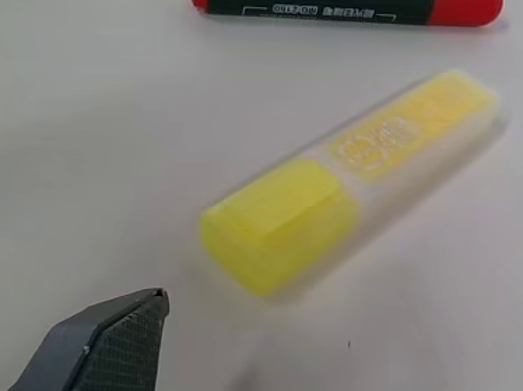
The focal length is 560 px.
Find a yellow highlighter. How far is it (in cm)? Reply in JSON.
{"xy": [330, 193], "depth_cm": 14.2}
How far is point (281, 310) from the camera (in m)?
0.13
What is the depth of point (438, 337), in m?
0.13
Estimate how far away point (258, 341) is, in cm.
12.5
